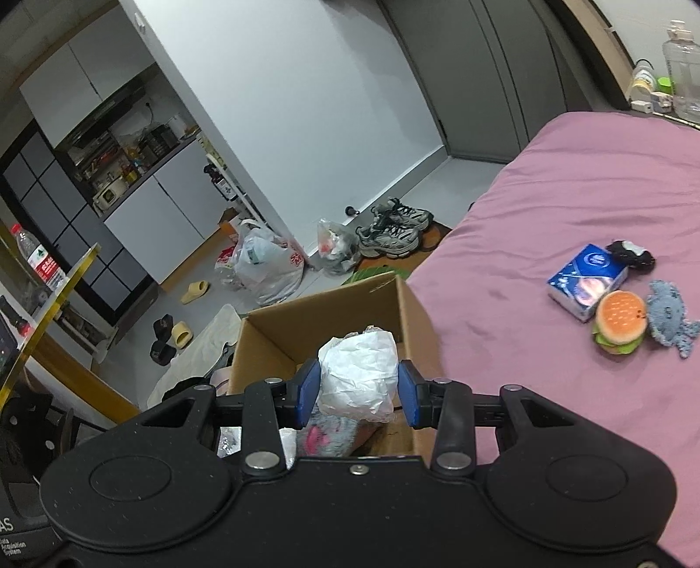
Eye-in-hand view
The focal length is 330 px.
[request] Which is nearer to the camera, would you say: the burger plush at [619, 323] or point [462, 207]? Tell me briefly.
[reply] The burger plush at [619, 323].
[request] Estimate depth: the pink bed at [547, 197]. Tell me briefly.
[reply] About 357 millimeters.
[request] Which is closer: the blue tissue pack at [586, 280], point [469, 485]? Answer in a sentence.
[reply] Point [469, 485] is closer.
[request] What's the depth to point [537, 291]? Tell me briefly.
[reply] Roughly 289 millimeters.
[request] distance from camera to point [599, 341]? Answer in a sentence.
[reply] It's roughly 211 millimeters from the lens.
